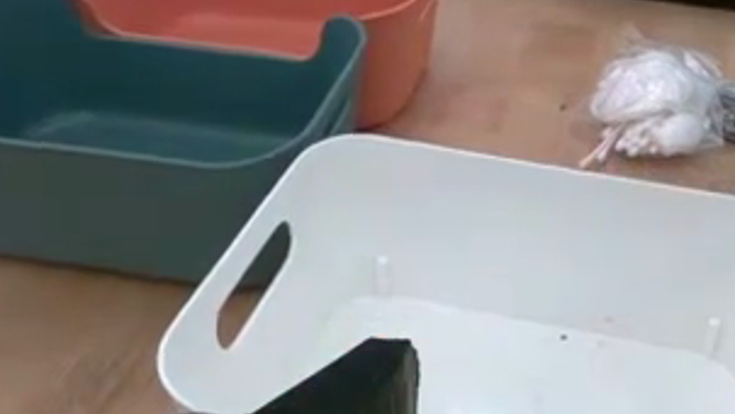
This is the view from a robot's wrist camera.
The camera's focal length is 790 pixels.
camera to the spot at <529, 120> distance pls 47.3 cm.
closest to cam between the spot at <324, 127> and the spot at <726, 286>? The spot at <726, 286>.
What is the true 3D distance from the white bin @ <509, 342> to the spot at <449, 171>? 8.0 cm.
